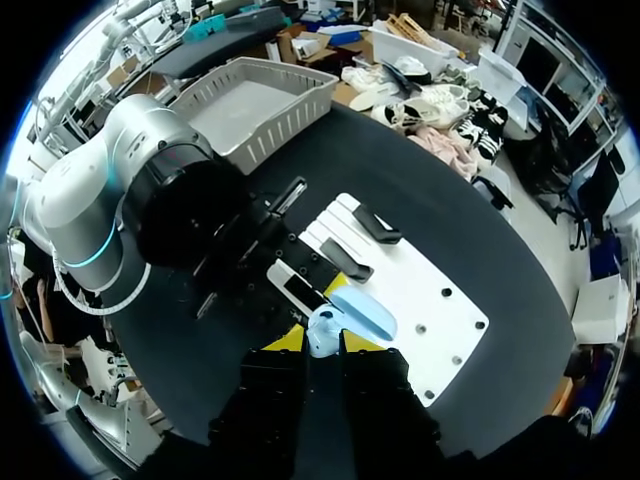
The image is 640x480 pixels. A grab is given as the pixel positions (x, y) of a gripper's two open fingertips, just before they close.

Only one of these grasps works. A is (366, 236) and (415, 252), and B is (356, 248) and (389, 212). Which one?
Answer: B

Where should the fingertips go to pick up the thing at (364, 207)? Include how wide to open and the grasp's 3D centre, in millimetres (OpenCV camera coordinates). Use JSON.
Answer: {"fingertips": [[363, 241], [384, 218]], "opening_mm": 43, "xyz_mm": [65, -28, 268]}

